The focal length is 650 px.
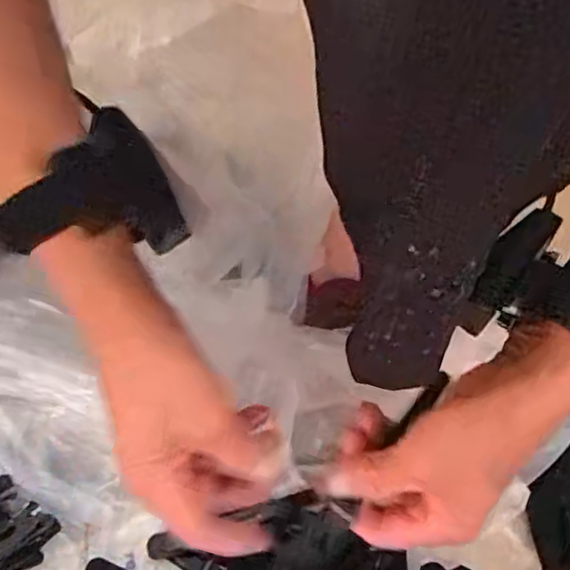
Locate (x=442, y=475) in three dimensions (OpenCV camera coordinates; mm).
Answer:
(75, 93, 299)

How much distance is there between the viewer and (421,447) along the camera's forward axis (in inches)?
12.02

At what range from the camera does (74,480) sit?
1.387 feet

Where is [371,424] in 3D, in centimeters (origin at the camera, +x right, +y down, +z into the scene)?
(4.5, 7.5, 33.2)

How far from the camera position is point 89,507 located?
421 mm

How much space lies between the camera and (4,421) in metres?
0.414

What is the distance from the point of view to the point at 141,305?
11.19 inches

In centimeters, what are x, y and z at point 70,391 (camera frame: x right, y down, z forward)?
(-12.2, 6.3, 36.6)

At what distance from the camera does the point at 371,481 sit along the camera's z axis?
12.39 inches

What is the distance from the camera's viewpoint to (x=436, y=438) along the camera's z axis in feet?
0.992

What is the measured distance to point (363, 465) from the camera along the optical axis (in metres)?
0.319

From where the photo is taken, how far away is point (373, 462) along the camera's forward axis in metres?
0.316
